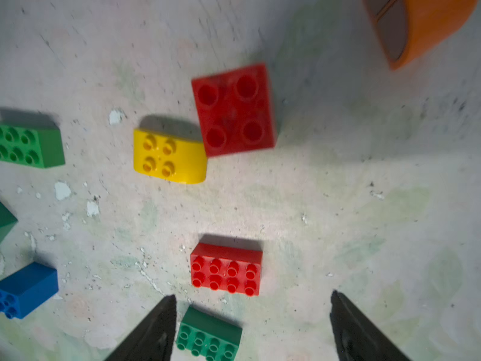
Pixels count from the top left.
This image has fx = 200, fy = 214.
| the green brick at pixel (30, 147) lateral side relative to the gripper | Left |
| Image-frame vertical shift to point the jaws at the green brick at pixel (30, 147) | Up |
